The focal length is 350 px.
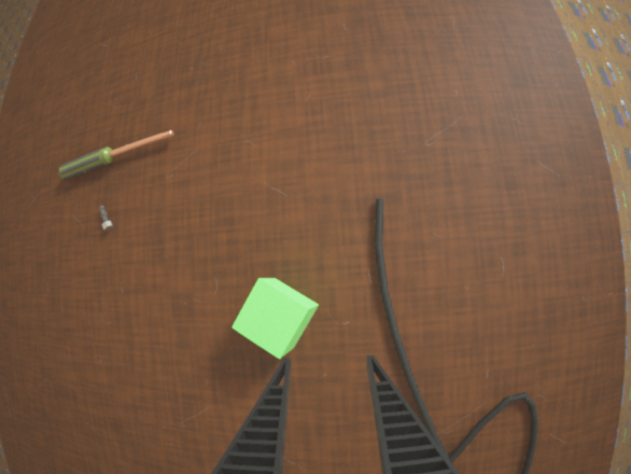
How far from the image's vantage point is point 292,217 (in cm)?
27.5

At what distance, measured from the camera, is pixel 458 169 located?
257 mm

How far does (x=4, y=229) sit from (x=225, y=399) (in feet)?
1.255

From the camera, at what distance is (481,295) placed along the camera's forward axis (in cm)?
24.2

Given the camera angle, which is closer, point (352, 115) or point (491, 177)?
point (491, 177)

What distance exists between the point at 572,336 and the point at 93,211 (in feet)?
1.502

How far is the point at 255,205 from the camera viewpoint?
0.282 metres

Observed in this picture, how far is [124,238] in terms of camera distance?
303 mm

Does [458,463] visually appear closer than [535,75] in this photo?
Yes

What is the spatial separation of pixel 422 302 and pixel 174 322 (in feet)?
0.674

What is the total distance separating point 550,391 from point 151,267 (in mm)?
358

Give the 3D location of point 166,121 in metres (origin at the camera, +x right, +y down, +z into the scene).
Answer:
(-0.145, -0.113, 0.310)

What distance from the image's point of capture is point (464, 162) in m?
0.256

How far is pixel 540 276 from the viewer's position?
23.5 centimetres

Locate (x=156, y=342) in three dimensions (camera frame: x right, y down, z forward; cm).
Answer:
(-14.2, 9.3, 28.5)

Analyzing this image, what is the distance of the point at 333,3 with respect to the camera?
0.967 feet
